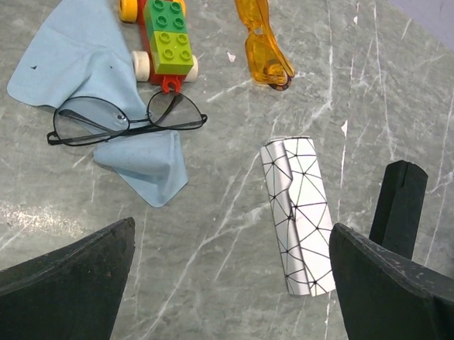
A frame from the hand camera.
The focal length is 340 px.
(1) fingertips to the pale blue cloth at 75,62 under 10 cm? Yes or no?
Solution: No
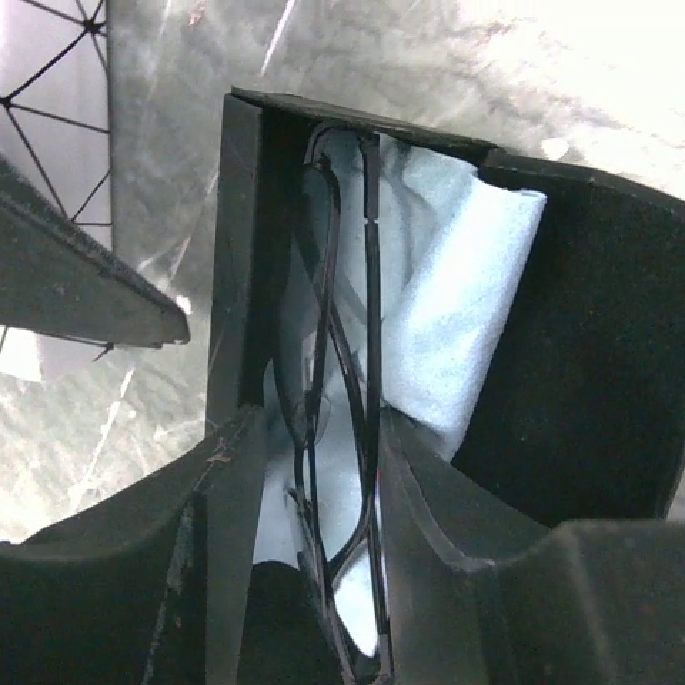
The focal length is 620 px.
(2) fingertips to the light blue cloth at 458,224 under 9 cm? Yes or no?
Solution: Yes
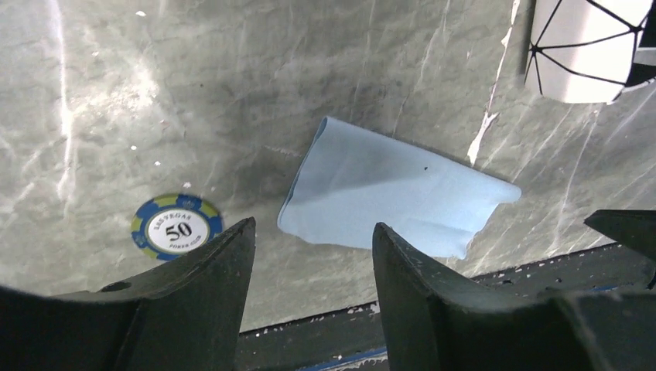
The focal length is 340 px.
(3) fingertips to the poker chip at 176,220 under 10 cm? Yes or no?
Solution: Yes
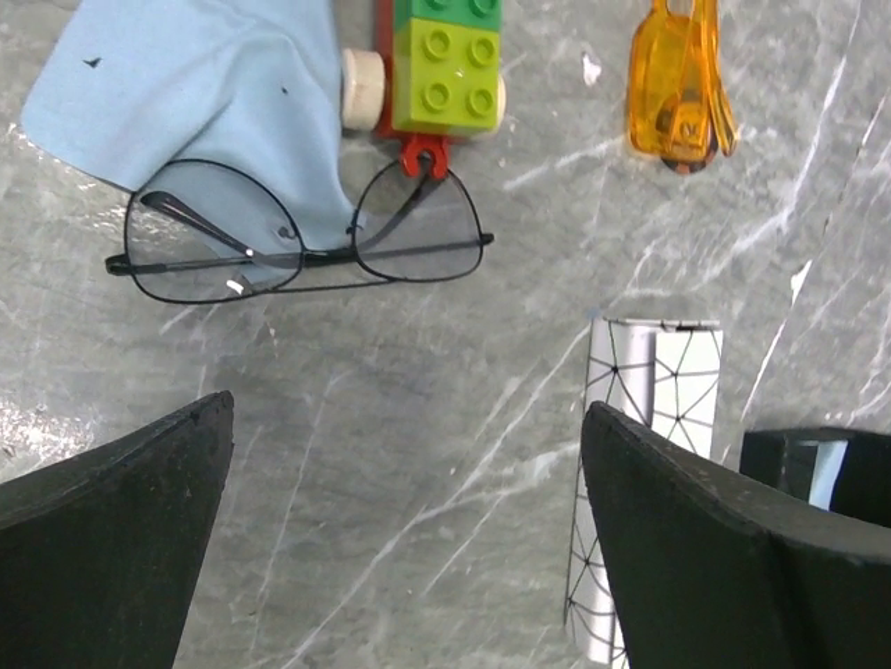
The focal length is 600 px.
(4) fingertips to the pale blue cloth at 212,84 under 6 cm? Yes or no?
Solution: No
